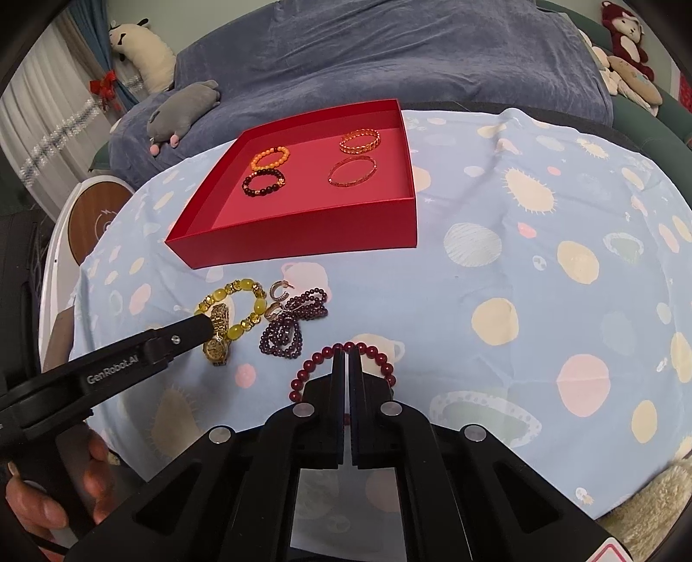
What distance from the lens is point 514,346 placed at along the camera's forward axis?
147 mm

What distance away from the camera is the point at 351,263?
0.213 m

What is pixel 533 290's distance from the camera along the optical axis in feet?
0.532

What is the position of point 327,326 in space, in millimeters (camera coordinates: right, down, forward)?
(-14, 25, 189)

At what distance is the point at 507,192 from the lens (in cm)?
21.0

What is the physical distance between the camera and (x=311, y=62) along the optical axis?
85.9cm

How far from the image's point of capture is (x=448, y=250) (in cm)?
19.8

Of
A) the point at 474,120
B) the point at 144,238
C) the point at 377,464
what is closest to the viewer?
the point at 377,464

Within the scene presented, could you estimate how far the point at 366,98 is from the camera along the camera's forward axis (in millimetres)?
699

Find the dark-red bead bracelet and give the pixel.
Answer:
(380, 360)

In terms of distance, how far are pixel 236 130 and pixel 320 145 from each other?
2.290 ft

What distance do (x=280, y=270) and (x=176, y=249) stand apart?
120 mm

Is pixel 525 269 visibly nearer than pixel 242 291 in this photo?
Yes

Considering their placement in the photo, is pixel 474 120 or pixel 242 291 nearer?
pixel 242 291

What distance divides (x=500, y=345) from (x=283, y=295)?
6.47 inches

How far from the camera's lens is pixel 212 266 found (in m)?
0.255

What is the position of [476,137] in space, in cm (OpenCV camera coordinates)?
(17.3, -20.7, 28.8)

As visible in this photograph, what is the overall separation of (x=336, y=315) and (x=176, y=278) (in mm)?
203
